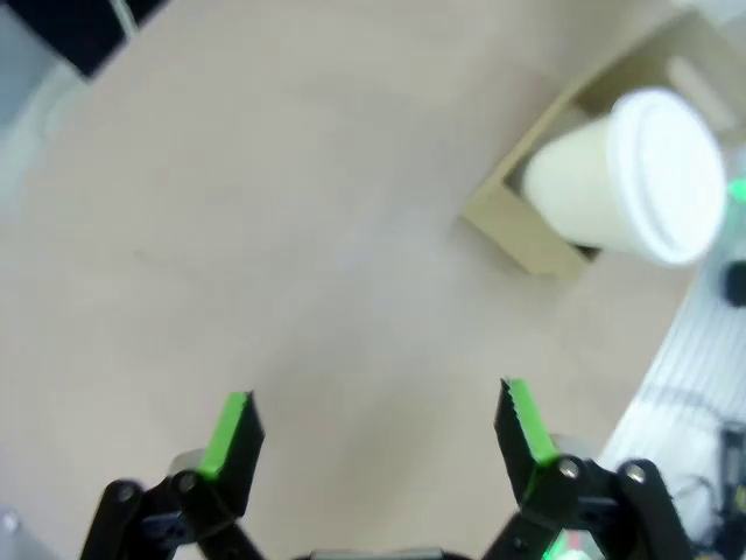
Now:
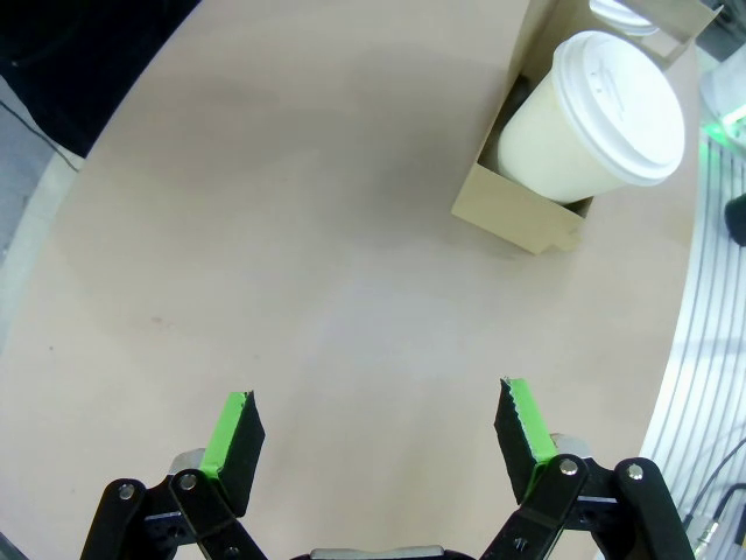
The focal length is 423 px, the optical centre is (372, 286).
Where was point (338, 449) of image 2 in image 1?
[299, 421]
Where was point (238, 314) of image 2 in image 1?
[227, 268]
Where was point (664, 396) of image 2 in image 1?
[617, 430]
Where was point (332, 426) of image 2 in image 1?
[298, 398]
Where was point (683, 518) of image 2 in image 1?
hidden
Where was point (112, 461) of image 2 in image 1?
[76, 388]
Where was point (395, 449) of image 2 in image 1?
[353, 432]
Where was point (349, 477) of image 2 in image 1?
[304, 449]
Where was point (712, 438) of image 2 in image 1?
hidden
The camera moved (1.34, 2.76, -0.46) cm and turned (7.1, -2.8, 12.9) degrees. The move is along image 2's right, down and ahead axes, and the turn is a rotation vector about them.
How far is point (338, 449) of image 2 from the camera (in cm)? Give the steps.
In image 1: (299, 421)
Lens distortion: too large to triangulate
Estimated depth ≈ 31.2 cm
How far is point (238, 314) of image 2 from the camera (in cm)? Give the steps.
In image 1: (227, 268)
Lens distortion: small
Corrected for the turn = (227, 268) rotated by (-7.1, 2.8, -12.9) degrees = (254, 350)
Shift in y = 350 - 314 = 36 px
Pixels from centre = 350 - 286 = 64 px
Depth = (focal length * move down - pixels from centre * move ahead) / shift = (423 * 2.76 - 64 * (-0.46)) / 36 = (1167.48 - (-29.44)) / 36 = 1196.92 / 36 = 33.2 cm
